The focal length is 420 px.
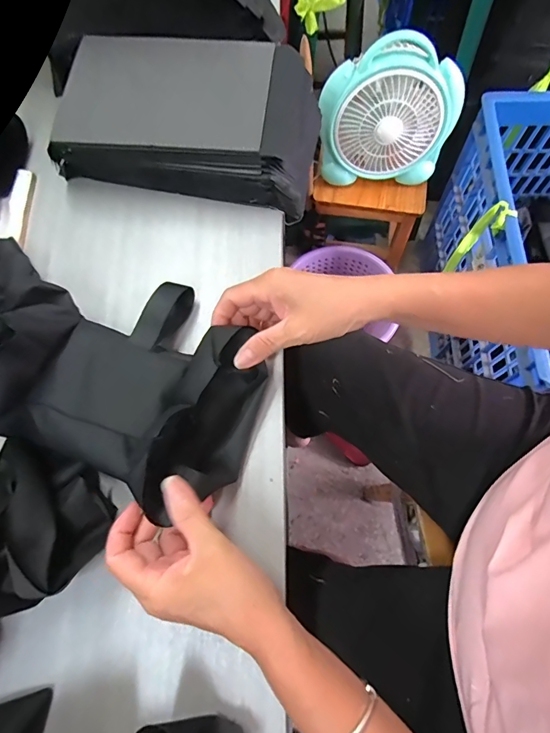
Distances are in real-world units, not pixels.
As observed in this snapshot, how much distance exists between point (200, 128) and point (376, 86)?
38.3 cm

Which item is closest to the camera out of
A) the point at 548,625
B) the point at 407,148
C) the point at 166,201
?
the point at 548,625

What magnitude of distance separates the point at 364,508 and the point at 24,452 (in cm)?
86.3

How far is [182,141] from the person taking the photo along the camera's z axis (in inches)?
18.28

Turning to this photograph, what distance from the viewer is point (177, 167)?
17.33 inches

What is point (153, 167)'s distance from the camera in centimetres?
44.2

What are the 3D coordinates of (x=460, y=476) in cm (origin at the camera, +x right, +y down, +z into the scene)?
(20.4, 12.1, 45.9)

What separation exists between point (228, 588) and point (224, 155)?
392 mm

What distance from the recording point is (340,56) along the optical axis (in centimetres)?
142.9

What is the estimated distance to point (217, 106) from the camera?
45.4cm

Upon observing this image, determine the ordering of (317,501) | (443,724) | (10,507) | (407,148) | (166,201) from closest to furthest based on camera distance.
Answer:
(10,507) < (443,724) < (166,201) < (407,148) < (317,501)

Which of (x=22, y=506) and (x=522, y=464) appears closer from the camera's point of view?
(x=22, y=506)

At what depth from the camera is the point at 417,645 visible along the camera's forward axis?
42.7 centimetres

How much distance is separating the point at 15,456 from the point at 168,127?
37.9 cm

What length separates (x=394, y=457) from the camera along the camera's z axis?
1.574 ft

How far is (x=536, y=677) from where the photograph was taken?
255 mm

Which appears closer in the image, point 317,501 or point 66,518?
point 66,518

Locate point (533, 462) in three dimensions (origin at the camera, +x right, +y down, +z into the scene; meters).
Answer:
(0.258, 0.095, 0.415)

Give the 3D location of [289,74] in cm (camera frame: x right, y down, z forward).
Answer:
(1.6, -32.0, 45.6)

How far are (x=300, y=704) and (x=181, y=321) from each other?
33.7 cm

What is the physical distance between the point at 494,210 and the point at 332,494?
733 millimetres

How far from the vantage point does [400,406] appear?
0.466m

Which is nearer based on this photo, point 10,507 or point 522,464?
point 10,507
